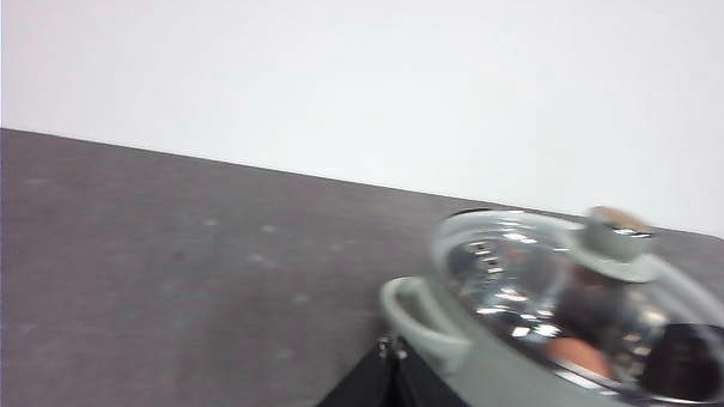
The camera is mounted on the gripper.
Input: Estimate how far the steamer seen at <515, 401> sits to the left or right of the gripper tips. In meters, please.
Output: It comes to 0.070 m right.
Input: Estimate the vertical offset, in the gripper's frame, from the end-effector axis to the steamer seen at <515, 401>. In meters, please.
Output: Go 0.119 m down.
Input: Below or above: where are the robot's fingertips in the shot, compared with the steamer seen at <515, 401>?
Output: In the shot, the robot's fingertips are above the steamer seen at <515, 401>.
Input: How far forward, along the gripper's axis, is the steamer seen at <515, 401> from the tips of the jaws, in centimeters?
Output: Approximately 14.3 cm.
